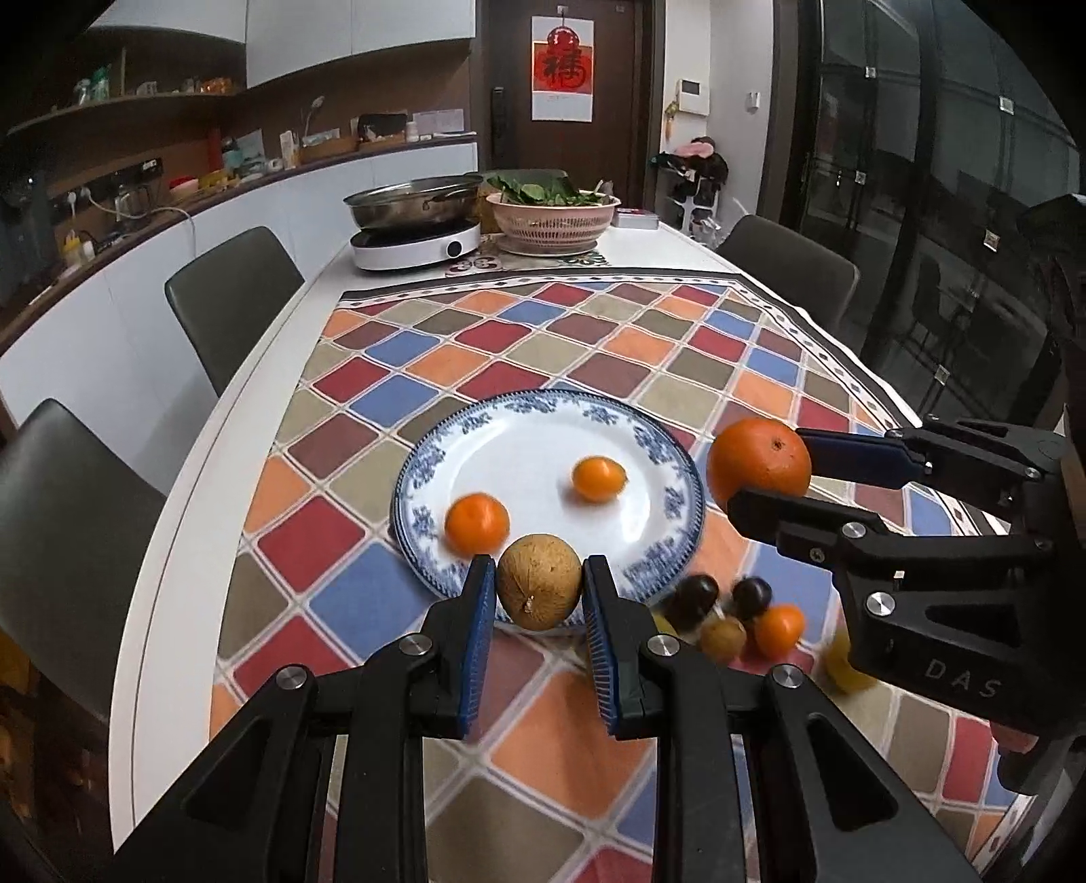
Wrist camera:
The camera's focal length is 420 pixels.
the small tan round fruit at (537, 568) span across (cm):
2.4
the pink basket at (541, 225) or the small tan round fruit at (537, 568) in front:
small tan round fruit
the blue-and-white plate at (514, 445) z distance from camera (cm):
33.0
